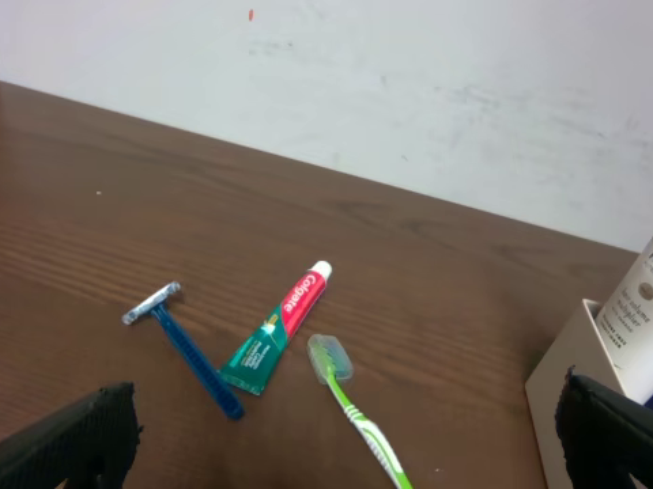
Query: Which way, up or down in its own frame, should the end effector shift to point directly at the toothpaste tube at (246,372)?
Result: down
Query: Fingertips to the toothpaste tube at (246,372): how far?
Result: about 212 mm
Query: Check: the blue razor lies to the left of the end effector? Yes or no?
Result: yes
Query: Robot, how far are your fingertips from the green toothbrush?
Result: about 224 mm
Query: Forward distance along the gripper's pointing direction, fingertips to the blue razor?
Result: about 202 mm
